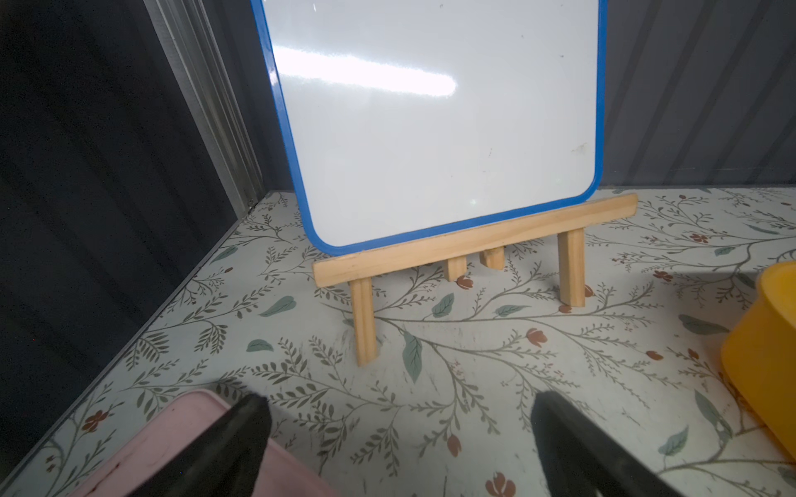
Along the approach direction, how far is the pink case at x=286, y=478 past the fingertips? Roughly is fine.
About 0.01 metres.
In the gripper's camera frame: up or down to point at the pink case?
Down.
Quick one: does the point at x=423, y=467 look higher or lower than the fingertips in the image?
Lower.
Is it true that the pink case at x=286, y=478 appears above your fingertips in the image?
No.
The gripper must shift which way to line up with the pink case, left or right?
Left.
